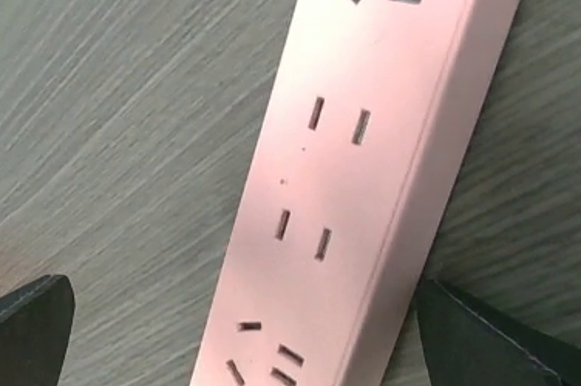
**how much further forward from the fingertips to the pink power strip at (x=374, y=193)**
0.6cm in the pointing direction.

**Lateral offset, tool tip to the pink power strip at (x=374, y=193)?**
I'd say 2.9cm to the right.

